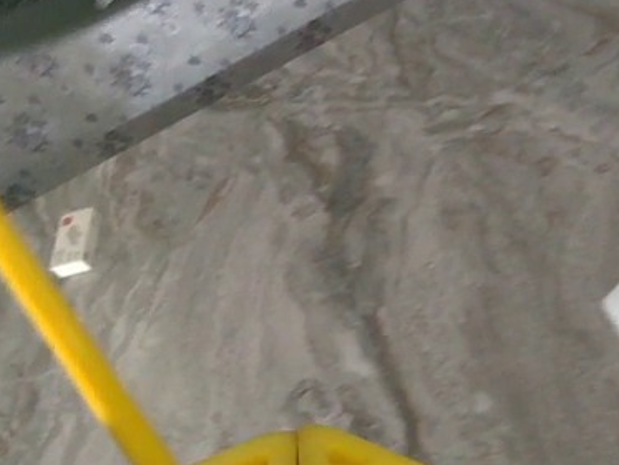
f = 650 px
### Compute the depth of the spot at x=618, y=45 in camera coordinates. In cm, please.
about 46.8 centimeters

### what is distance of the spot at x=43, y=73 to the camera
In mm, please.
about 580 millimeters

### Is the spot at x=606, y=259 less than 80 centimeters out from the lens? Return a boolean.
true

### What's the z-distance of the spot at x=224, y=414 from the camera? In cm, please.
about 40.8 centimeters

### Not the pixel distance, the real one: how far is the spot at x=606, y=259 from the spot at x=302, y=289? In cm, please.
about 18.9 centimeters

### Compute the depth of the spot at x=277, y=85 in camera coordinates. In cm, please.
about 57.5 centimeters

